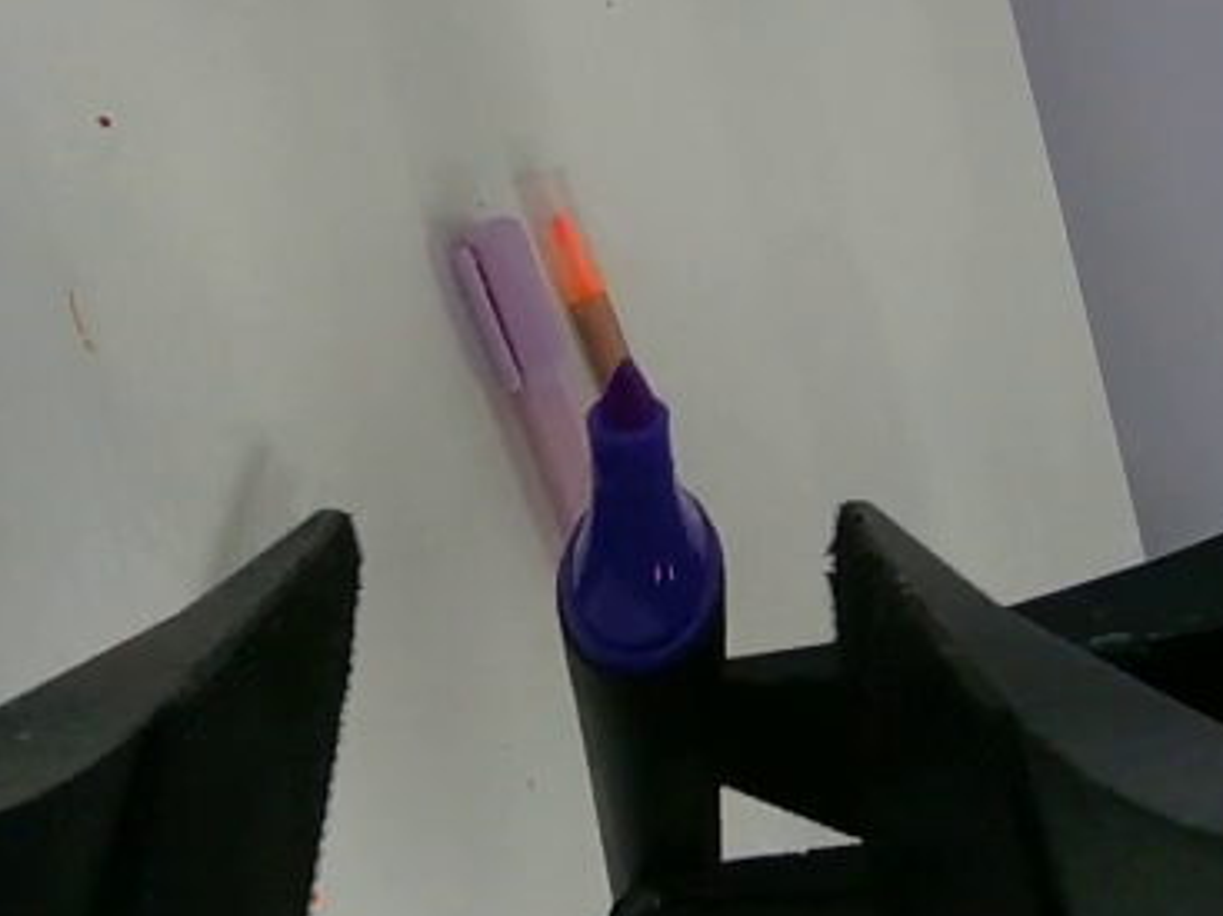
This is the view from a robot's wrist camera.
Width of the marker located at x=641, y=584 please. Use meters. 0.016 meters
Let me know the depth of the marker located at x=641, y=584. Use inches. 4.9 inches
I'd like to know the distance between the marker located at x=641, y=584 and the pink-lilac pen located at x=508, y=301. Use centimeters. 22.8 centimeters
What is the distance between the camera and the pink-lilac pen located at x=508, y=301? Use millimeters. 349 millimeters
